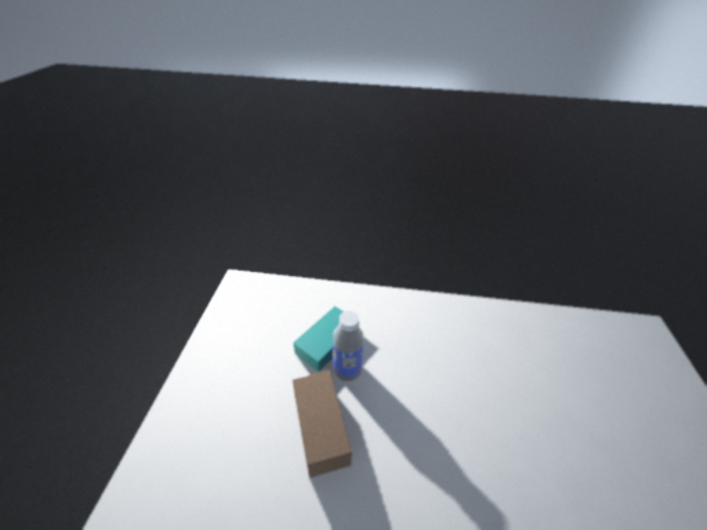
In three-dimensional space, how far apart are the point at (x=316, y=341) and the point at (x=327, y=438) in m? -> 0.18m
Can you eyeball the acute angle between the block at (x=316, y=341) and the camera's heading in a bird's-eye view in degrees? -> 37 degrees
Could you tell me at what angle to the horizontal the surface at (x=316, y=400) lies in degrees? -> 0 degrees
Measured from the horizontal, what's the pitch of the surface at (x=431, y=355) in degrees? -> 0 degrees
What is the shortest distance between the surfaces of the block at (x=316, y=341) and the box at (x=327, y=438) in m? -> 0.03m
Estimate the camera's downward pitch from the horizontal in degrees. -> 42 degrees
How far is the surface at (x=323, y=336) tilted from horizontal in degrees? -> 0 degrees
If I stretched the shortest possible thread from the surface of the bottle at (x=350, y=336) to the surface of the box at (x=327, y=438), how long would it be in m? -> 0.02m
